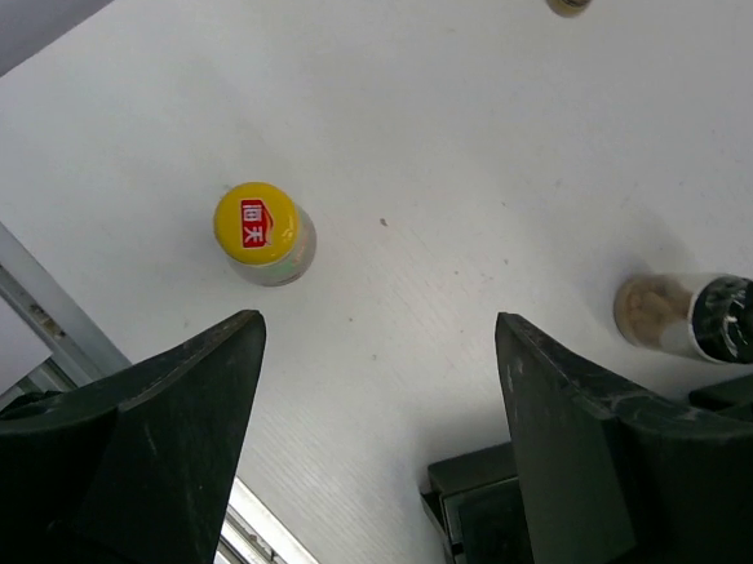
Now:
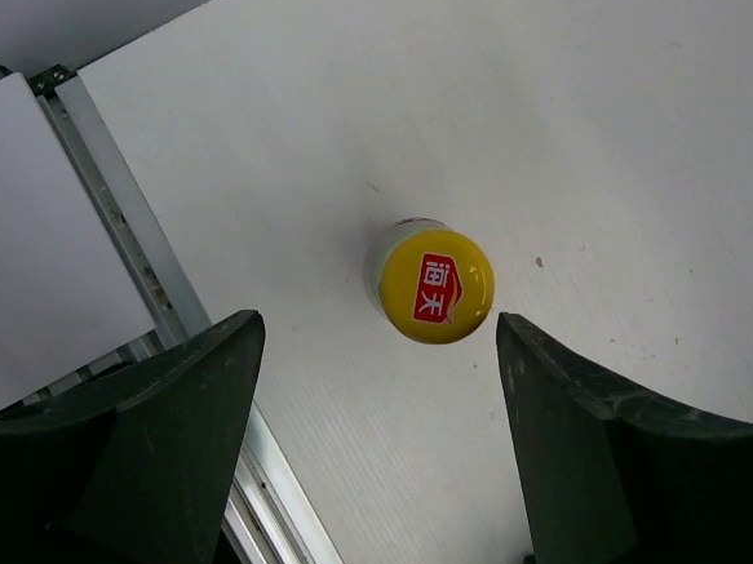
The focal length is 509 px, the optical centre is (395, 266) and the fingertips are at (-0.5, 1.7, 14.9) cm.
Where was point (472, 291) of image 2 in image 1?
[280, 220]
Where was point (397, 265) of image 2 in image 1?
[223, 216]
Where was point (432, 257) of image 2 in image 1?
[247, 201]
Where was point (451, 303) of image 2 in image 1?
[267, 231]
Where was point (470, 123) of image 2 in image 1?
[303, 119]
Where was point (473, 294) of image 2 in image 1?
[281, 223]
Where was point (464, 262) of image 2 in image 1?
[271, 202]
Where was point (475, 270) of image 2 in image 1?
[281, 207]
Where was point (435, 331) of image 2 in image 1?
[261, 253]
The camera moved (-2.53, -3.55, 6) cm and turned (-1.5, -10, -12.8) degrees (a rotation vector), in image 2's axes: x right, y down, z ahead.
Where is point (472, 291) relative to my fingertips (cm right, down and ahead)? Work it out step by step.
Same point in image 1: (280, 220)
Lens distortion: small
With the camera's turn undone = (280, 220) rotated by (1.5, 10, 12.8) degrees = (384, 194)
Disparity in y = 194 - 291 = -97 px
Pixels from centre = 194 - 266 = -72 px
Depth = (focal length · move down - pixels from centre · move ahead) / disparity = (509 · (-3.55) - (-72) · 6) / (-97) = (-1806.95 - (-432)) / (-97) = -1374.95 / (-97) = 14.2 cm
Right of the camera = (x - centre x) · depth / focal length = (472 - 395) · 14.2 / 509 = 2.1 cm
Down from the camera = (y - centre y) · depth / focal length = (291 - 266) · 14.2 / 509 = 0.7 cm
From the fingertips = (right, down, depth) - fingertips = (2.1, 0.7, 14.2) - (-0.5, 1.7, 14.9) = (2.6, -1.0, -0.7) cm
Is that point where the fingertips would close? maybe
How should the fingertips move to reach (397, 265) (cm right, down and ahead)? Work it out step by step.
Same point in image 1: (223, 216)
Lens distortion: small
With the camera's turn undone = (223, 216) rotated by (1.5, 10, 12.8) degrees = (332, 179)
Disparity in y = 179 - 265 = -86 px
Pixels from centre = 179 - 266 = -87 px
Depth = (focal length · move down - pixels from centre · move ahead) / disparity = (509 · (-3.55) - (-87) · 6) / (-86) = (-1806.95 - (-522)) / (-86) = -1284.95 / (-86) = 14.9 cm
Right of the camera = (x - centre x) · depth / focal length = (397 - 395) · 14.9 / 509 = 0.1 cm
Down from the camera = (y - centre y) · depth / focal length = (265 - 266) · 14.9 / 509 = 0.0 cm
From the fingertips = (right, down, depth) - fingertips = (0.1, 0.0, 14.9) - (-0.5, 1.7, 14.9) = (0.6, -1.7, 0.0) cm
Is that point where the fingertips would close? maybe
